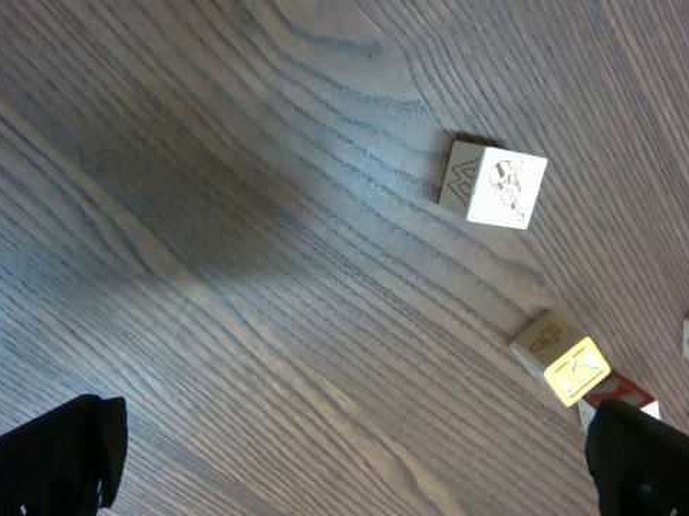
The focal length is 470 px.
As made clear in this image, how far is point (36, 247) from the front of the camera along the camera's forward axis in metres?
0.182

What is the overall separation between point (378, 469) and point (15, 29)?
0.261 metres

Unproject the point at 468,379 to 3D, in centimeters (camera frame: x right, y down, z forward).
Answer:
(6.8, 6.7, 25.6)

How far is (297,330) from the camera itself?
0.221 metres

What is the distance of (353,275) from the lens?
22.0 centimetres

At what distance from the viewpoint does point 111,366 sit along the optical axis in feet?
0.673

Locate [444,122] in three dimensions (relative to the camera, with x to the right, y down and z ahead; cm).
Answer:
(4.4, -6.0, 20.6)

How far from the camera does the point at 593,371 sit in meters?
0.233

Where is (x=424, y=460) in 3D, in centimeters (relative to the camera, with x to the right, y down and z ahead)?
(4.6, 11.7, 26.8)

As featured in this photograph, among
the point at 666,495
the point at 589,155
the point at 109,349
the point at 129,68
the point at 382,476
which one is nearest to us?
the point at 666,495

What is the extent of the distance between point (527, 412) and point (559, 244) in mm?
104

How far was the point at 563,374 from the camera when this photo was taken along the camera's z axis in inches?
8.99

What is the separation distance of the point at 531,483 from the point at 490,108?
0.772 feet

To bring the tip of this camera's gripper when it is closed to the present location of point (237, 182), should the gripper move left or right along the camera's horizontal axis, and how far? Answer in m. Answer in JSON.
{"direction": "left", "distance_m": 0.042}

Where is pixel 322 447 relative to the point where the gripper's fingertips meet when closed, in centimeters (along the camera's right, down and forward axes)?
(-1.0, 6.7, 15.2)

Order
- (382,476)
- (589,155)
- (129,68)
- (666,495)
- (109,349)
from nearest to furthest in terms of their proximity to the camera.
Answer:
(666,495) < (129,68) < (109,349) < (589,155) < (382,476)

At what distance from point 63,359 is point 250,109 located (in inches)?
5.27

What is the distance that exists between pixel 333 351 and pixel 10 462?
0.559 feet

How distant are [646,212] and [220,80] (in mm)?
225

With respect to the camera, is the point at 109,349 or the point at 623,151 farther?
the point at 623,151

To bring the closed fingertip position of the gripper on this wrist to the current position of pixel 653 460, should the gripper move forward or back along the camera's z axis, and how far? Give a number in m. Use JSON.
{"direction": "back", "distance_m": 0.021}

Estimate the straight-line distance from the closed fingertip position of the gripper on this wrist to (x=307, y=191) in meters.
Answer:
0.124

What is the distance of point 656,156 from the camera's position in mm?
239

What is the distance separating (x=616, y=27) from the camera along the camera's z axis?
0.212 meters

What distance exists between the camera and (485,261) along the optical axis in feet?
0.769

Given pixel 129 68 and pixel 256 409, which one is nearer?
pixel 129 68

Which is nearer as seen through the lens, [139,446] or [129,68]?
[129,68]
